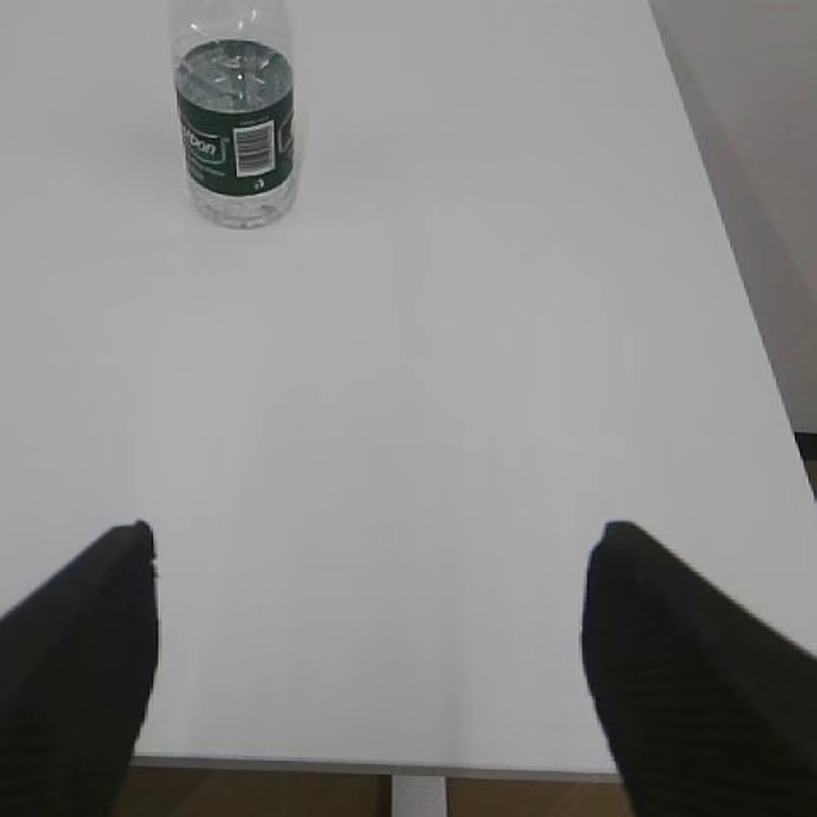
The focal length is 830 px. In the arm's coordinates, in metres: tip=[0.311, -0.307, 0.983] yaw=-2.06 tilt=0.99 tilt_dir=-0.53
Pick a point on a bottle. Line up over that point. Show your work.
Bottle: pixel (228, 43)
Spot straight below the gripper: (317, 770)
Offset right in the picture ≈ -0.050 m
Offset up in the picture ≈ 0.300 m
Picture right, in the arm's axes = (cos(yaw), sin(yaw)) = (cos(-2.06), sin(-2.06)) = (-0.470, -0.883)
Picture up, in the arm's axes = (-sin(yaw), cos(yaw)) = (0.883, -0.470)
Move = offset right * picture right + offset up * picture up = -0.050 * (-0.470, -0.883) + 0.300 * (0.883, -0.470) = (0.288, -0.097) m
New position = tip + move = (0.311, -0.307) + (0.288, -0.097) = (0.599, -0.404) m
Distance to move = sqrt(0.288^2 + (-0.097)^2) = 0.304 m
Lined up already (within 0.02 m)? 0.304 >= 0.02, so no
